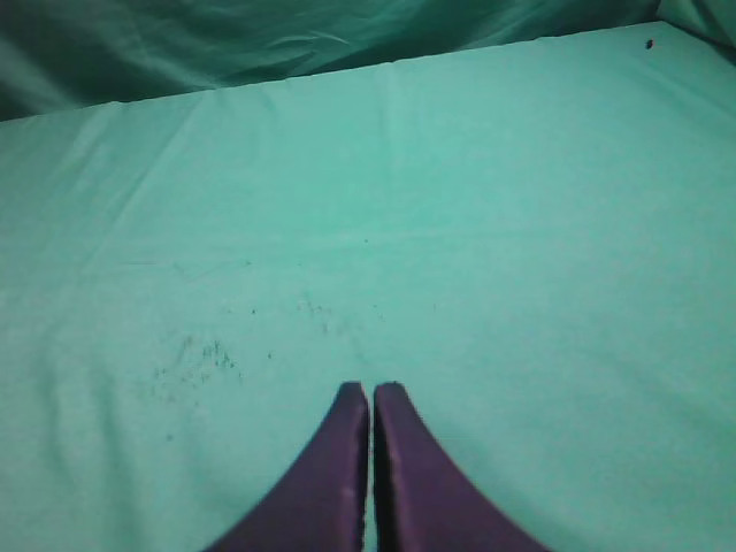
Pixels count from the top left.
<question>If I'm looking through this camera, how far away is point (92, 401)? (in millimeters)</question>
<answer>322</answer>
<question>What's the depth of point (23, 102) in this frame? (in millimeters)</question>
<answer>753</answer>
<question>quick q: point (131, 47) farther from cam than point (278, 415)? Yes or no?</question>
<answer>yes</answer>
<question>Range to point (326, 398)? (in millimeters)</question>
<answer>294</answer>
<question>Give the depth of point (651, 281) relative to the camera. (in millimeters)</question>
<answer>317</answer>
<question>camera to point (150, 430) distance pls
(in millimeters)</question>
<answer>299</answer>
